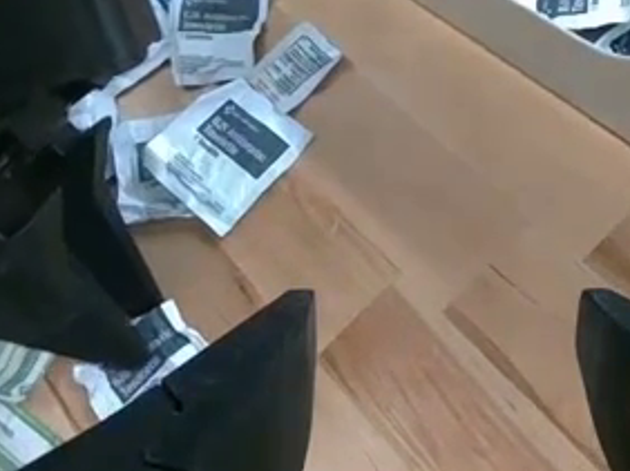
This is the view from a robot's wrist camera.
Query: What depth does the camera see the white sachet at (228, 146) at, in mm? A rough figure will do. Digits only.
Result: 302
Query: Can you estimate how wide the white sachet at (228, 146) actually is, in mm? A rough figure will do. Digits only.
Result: 55
